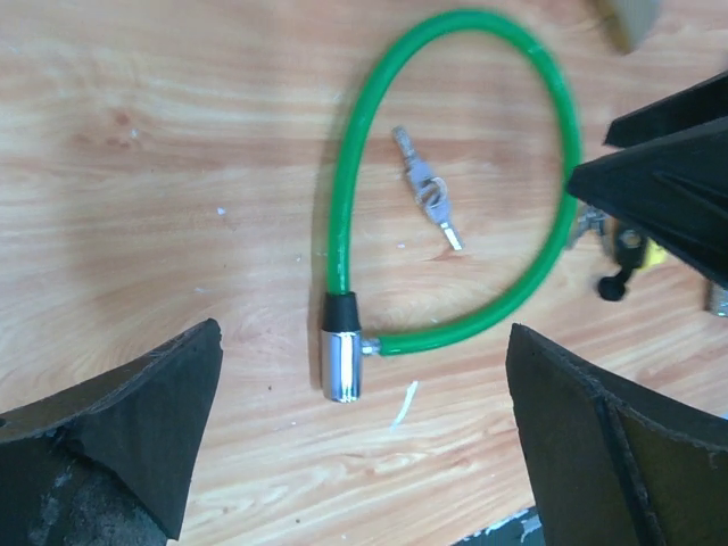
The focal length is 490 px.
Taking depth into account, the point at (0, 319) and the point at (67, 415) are 161 mm apart.
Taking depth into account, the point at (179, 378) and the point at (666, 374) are 465 mm apart.
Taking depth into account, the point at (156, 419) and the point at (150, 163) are 157 mm apart.
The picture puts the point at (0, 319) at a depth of 204 mm.
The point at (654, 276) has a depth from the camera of 421 mm.
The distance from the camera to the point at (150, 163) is 225 mm.
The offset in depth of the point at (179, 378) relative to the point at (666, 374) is -330 mm.
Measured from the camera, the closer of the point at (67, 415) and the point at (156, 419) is the point at (67, 415).
